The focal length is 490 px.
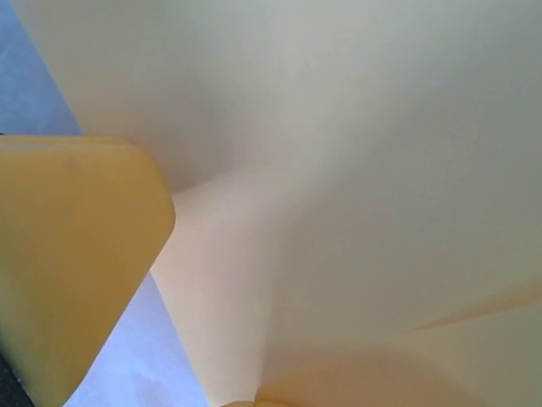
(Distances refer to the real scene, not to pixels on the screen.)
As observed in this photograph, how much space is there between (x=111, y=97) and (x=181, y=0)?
0.029 meters

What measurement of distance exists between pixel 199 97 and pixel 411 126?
40 millimetres

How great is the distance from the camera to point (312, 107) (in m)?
0.074

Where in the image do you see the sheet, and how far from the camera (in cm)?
(376,127), 6.8 cm

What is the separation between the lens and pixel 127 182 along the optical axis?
0.083m

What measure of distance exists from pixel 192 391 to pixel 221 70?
0.069 metres

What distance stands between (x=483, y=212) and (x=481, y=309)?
1.3 cm

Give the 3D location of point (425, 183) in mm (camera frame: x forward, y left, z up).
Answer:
(64, -20, 2)

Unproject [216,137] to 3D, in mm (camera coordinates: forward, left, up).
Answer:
(87, 10, 12)

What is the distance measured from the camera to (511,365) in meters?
0.060

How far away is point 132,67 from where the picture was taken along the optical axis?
0.327ft

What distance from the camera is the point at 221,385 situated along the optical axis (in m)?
0.098

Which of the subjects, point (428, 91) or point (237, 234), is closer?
point (428, 91)

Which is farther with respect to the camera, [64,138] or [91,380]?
[91,380]

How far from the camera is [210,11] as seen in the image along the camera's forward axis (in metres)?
0.084

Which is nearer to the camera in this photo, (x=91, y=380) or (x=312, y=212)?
(x=312, y=212)

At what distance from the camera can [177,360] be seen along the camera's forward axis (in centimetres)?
10.7

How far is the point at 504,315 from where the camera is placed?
6.0cm
